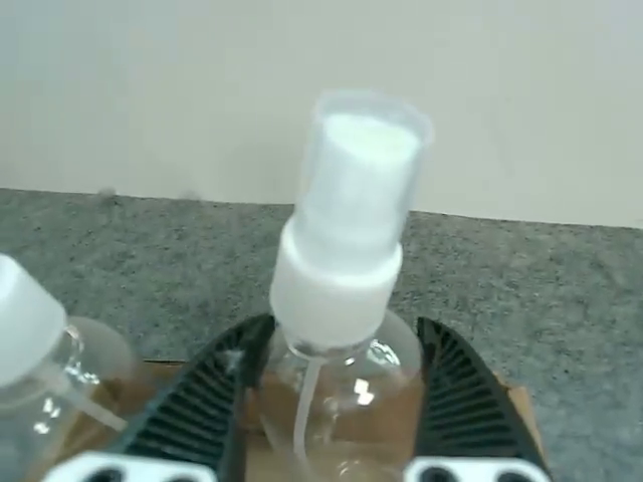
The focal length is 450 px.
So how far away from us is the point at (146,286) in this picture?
25.6 centimetres
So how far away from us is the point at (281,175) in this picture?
29.3 centimetres
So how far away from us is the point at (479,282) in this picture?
24.3 centimetres
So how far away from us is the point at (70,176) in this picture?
32.6 centimetres
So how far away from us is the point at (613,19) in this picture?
20.2 centimetres
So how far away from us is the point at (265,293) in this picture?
24.8 centimetres
